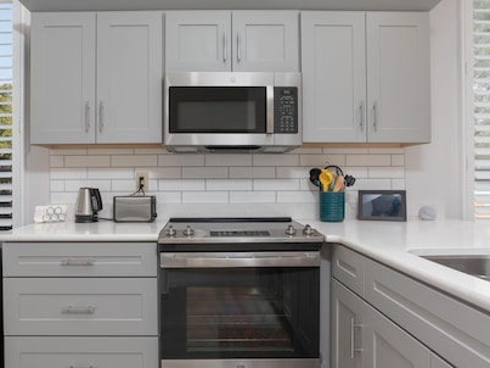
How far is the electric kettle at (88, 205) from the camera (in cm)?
241.2
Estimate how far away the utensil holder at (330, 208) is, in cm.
242.0
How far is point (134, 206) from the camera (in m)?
2.406
